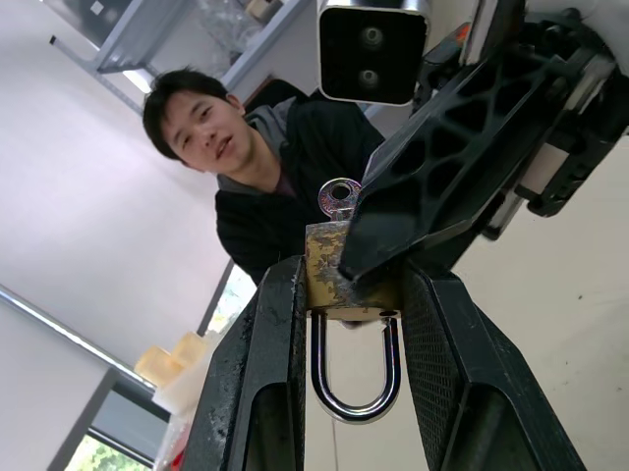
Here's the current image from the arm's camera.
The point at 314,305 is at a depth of 8.9 centimetres.
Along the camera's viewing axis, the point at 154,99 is 84.1 centimetres out.
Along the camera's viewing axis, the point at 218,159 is 85.7 centimetres out.
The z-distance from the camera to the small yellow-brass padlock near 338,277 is 9.2 centimetres.
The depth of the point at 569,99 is 10.4 centimetres.
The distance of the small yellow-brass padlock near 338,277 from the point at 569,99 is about 8.0 centimetres.
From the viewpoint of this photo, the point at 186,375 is 66.1 centimetres away.
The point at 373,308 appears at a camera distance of 9.0 centimetres.
